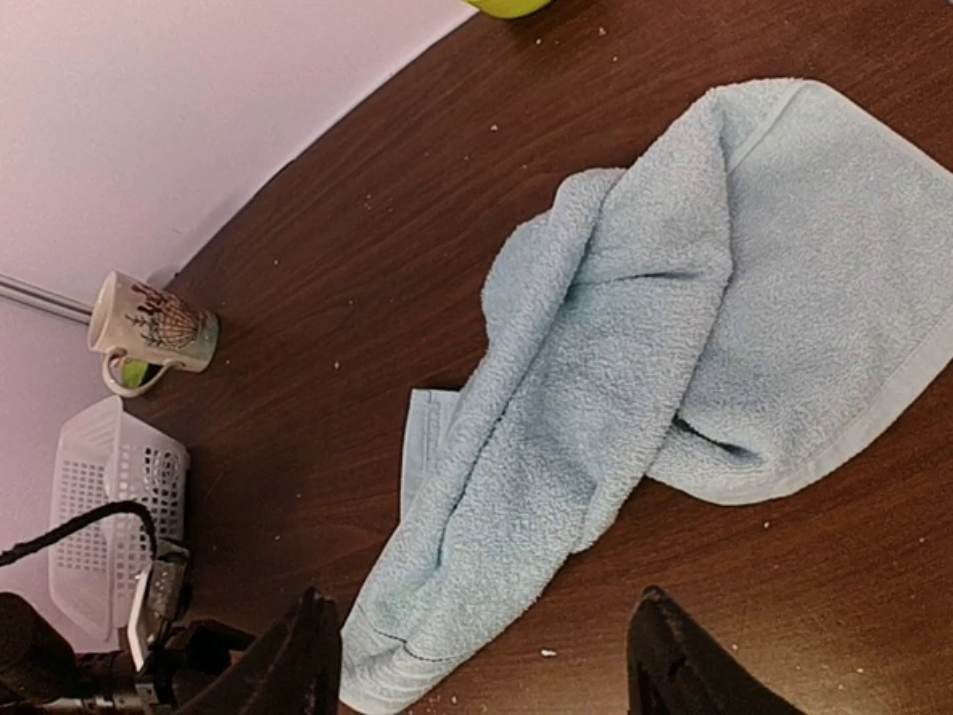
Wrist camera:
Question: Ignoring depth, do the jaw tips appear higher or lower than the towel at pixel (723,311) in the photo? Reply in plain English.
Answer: In the photo, the jaw tips appear lower than the towel at pixel (723,311).

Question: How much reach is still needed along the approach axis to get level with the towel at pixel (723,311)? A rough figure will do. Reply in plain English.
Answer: Counting only the direction the gripper points, the towel at pixel (723,311) is ahead of the jaw tips by 0.17 m.

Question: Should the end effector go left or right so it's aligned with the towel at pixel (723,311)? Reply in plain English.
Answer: Compared with the jaws, the towel at pixel (723,311) is off to the right.

